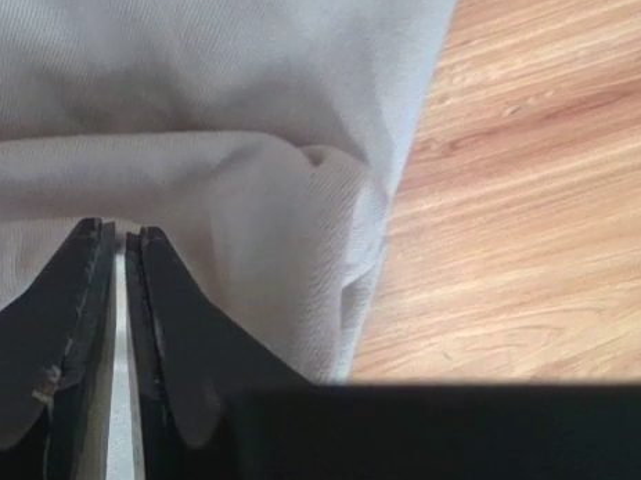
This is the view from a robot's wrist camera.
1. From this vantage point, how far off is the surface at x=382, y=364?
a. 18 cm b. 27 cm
b
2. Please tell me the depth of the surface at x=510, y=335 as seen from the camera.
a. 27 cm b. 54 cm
a
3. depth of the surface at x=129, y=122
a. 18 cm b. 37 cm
a
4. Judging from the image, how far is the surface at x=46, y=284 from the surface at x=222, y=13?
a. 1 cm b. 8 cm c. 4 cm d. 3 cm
b
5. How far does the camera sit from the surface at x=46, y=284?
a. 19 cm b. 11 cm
b
